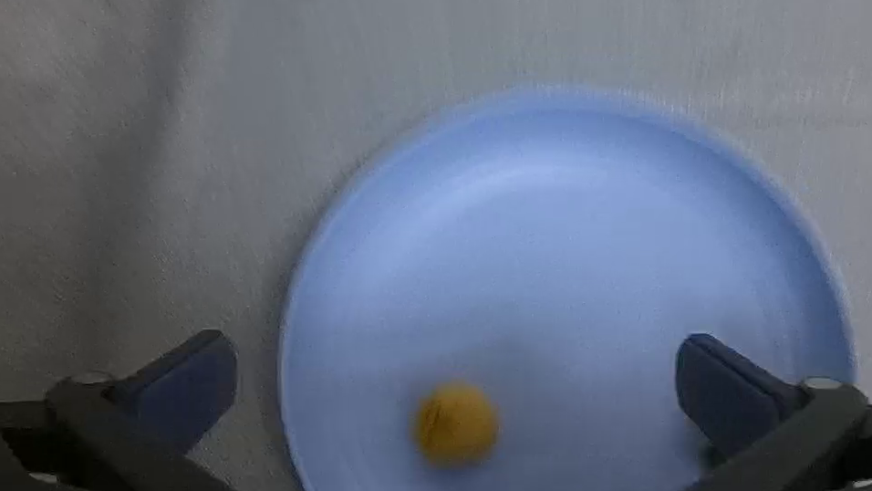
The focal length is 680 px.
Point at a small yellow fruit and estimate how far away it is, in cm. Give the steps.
Location: (457, 423)
Opposite edges: (413, 424), (498, 424)
Span in the image = 498 - 413 = 85 px
Actual span: about 2.7 cm
Depth = focal length * actual span / span in the image = 680 * 2.7 / 85 = 21.6 cm
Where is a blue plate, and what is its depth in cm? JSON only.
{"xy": [537, 250], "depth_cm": 24.5}
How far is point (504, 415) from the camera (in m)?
0.217
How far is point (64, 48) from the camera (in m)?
0.188
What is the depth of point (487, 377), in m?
0.223
